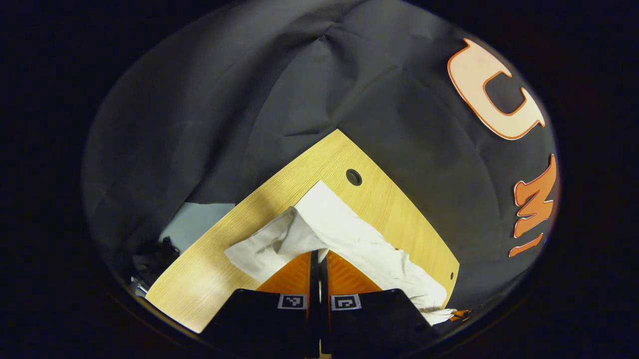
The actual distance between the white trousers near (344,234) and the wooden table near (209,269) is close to 29.1cm.
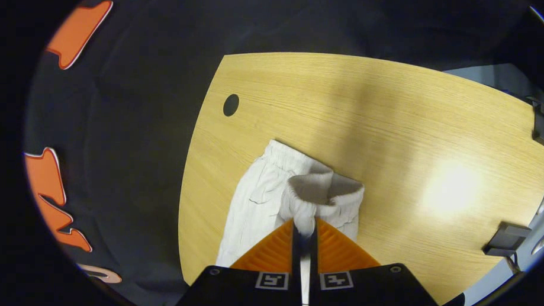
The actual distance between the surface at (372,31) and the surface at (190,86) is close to 60.5cm.
